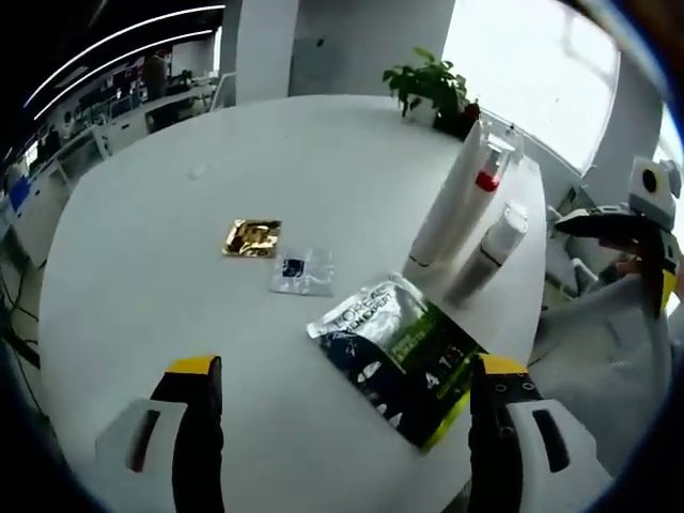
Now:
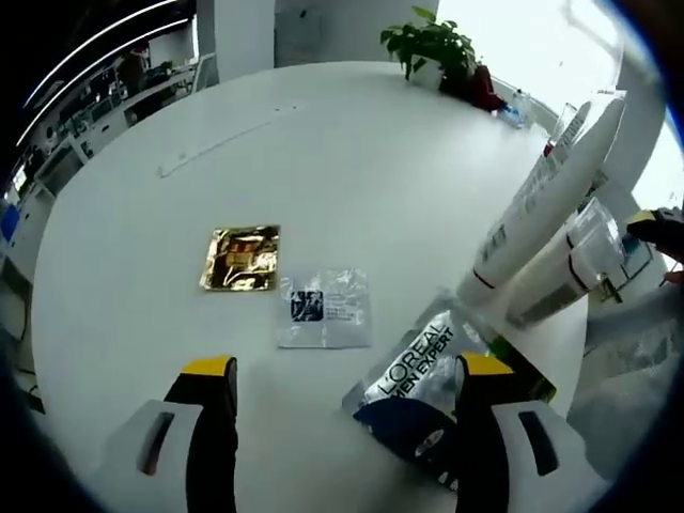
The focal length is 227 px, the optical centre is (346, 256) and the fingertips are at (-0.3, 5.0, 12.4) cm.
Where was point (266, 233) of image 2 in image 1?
[272, 224]
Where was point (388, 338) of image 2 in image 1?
[345, 293]
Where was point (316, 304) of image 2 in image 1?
[299, 267]
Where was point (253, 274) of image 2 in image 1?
[260, 247]
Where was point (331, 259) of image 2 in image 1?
[317, 243]
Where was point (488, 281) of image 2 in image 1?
[419, 261]
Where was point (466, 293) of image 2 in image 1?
[407, 272]
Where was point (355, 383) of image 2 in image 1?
[318, 318]
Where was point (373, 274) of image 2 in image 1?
[341, 255]
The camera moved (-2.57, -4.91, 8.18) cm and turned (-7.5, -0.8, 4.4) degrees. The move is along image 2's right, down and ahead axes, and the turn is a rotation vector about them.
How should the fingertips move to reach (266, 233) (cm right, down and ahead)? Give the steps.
In image 1: (272, 224)
Lens distortion: small
With the camera's turn undone = (272, 224) rotated by (7.5, 0.8, -4.4) degrees = (270, 199)
Shift in y = 199 - 233 = -34 px
Pixels from centre = 199 - 256 = -57 px
Depth = (focal length · move down - pixels from centre · move ahead) / shift = (227 · (-4.91) - (-57) · 8.18) / (-34) = (-1114.57 - (-466.26)) / (-34) = -648.31 / (-34) = 19.1 cm
Right of the camera ≈ -7.1 cm
Down from the camera ≈ -2.0 cm
Offset = (right, down, depth) - fingertips = (-7.1, -2.0, 19.1) - (-0.3, 5.0, 12.4) = (-6.8, -7.0, 6.7) cm
Between the fingers? no
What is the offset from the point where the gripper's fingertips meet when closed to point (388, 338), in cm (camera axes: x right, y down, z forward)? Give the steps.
In image 1: (345, 293)
Lens distortion: small
With the camera's turn undone = (345, 293) rotated by (7.5, 0.8, -4.4) degrees = (350, 263)
Shift in y = 263 - 338 = -75 px
Pixels from centre = 263 - 256 = 7 px
Depth = (focal length · move down - pixels from centre · move ahead) / shift = (227 · (-4.91) - 7 · 8.18) / (-75) = (-1114.57 - 57.26) / (-75) = -1171.83 / (-75) = 15.6 cm
Right of the camera ≈ 3.0 cm
Down from the camera ≈ 6.0 cm
Offset = (right, down, depth) - fingertips = (3.0, 6.0, 15.6) - (-0.3, 5.0, 12.4) = (3.3, 1.0, 3.2) cm
Between the fingers? no
